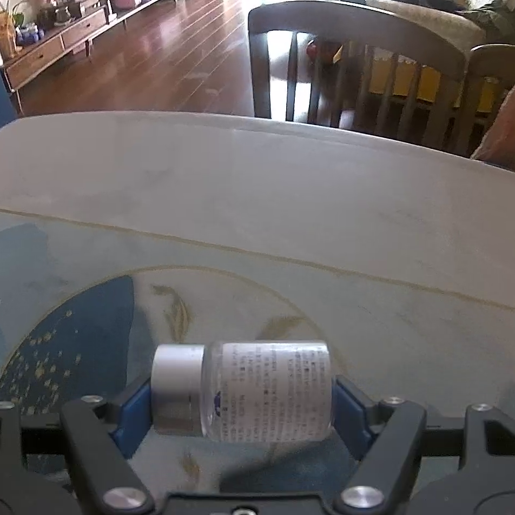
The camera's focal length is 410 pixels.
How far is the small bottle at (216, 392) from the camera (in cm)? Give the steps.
Real size ≈ 5.6 cm
Edges: (151, 392), (332, 392)
Size in the image = 332 - 151 = 181 px
Depth = focal length * real size / size in the image = 410 * 5.6 / 181 = 12.7 cm
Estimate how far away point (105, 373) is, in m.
0.25
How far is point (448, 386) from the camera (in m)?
0.23
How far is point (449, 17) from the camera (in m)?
1.17
